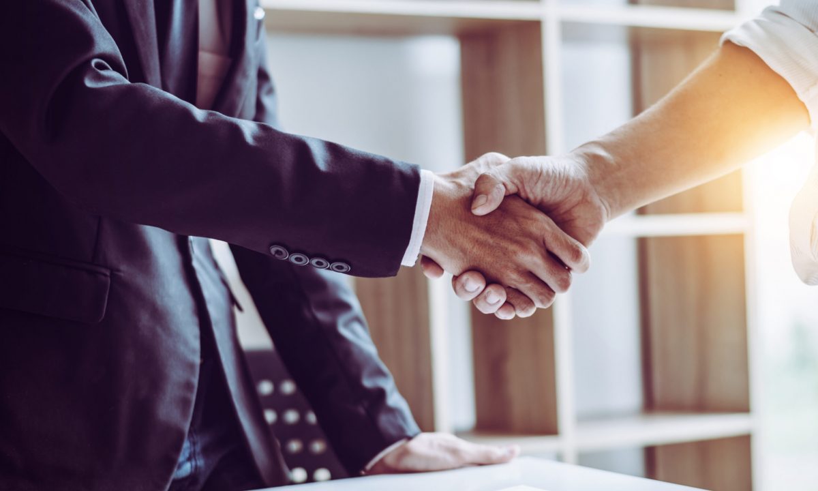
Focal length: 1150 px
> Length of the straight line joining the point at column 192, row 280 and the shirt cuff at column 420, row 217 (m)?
Approximately 0.240 m.
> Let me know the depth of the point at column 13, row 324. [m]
1.029 m, roughly.
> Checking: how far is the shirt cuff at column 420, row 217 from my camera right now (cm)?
Maybe 106.2 cm.
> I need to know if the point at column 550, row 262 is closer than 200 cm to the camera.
yep
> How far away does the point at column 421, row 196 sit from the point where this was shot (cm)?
105.6 cm.
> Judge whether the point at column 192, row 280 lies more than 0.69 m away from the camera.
yep
